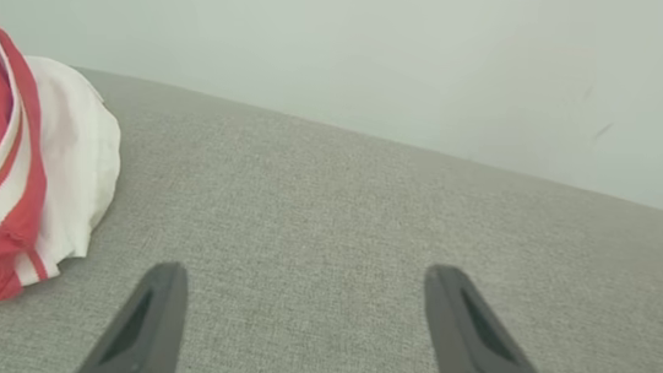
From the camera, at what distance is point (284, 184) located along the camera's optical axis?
1.152 feet

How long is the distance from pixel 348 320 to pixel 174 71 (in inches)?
18.39

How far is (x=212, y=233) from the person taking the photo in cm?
29.3

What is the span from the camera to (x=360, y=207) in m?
0.345

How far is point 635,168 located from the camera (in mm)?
663

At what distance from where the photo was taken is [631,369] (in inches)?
10.65

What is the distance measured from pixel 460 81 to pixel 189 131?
338 mm

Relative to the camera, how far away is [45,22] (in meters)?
0.636

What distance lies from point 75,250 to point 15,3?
1.623ft

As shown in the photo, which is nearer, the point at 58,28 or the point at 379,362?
the point at 379,362

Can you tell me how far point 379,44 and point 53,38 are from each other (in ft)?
1.144

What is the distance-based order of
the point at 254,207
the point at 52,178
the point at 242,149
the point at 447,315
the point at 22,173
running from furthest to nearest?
the point at 242,149, the point at 254,207, the point at 52,178, the point at 22,173, the point at 447,315

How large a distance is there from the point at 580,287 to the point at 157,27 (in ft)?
1.619

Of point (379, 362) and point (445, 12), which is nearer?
point (379, 362)

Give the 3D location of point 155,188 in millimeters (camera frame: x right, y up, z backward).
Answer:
(-96, -1, -320)

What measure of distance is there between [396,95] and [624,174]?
0.261m

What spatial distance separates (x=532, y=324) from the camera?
0.928 ft

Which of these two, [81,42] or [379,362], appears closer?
[379,362]

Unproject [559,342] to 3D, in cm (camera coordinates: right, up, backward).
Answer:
(10.6, -7.3, -27.6)

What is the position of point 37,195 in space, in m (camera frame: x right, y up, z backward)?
(-0.115, -0.003, -0.225)

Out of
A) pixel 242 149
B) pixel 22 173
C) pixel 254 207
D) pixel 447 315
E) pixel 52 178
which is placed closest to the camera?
pixel 447 315

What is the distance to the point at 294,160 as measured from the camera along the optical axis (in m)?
0.388

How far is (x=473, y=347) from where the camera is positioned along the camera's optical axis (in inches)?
3.37
